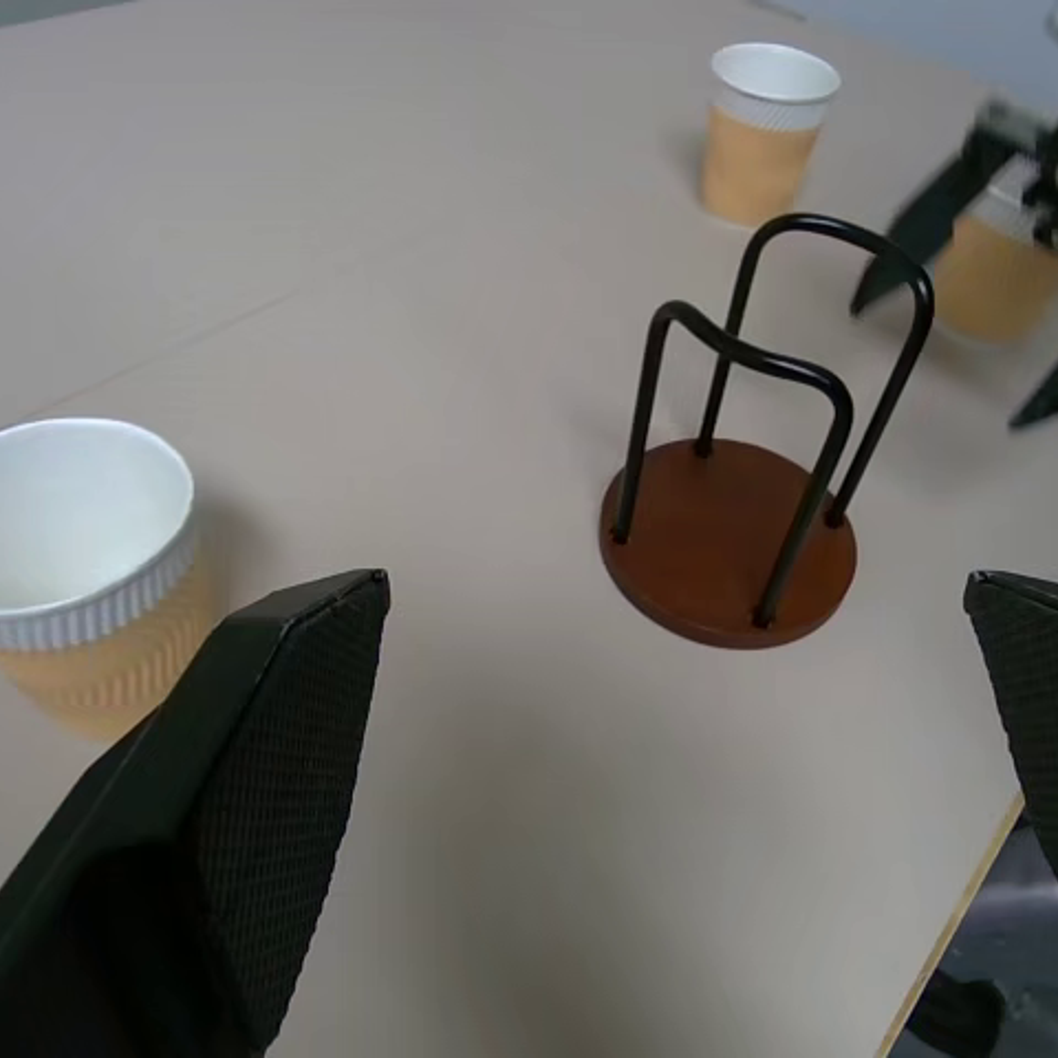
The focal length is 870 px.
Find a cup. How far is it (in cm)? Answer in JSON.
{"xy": [746, 166], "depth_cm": 48.5}
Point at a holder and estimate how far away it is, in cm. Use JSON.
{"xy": [686, 556], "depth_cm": 33.4}
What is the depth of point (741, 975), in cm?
25.1
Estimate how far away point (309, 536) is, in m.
0.333
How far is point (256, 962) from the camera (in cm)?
6.8
